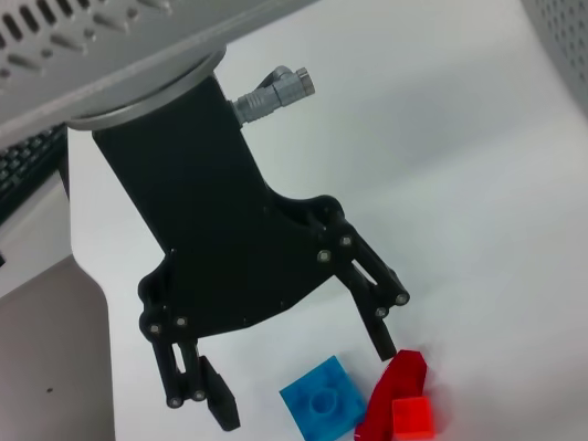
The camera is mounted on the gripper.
<question>Would the spot at pixel (x=9, y=244) be more than 100 cm from the camera in this shot? Answer yes or no.</question>
<answer>No.</answer>
<question>Quick one: the spot at pixel (x=24, y=150) or the spot at pixel (x=352, y=422), which is farther out from the camera? Reply in plain English.</question>
<answer>I'd go with the spot at pixel (x=24, y=150).</answer>
<question>How far off is the spot at pixel (x=352, y=422) from the spot at pixel (x=581, y=51)? Reply in plain English.</question>
<answer>Just about 19.4 cm.</answer>
<question>More than 20 cm between the camera and the spot at pixel (x=581, y=51)? Answer yes or no.</question>
<answer>Yes.</answer>
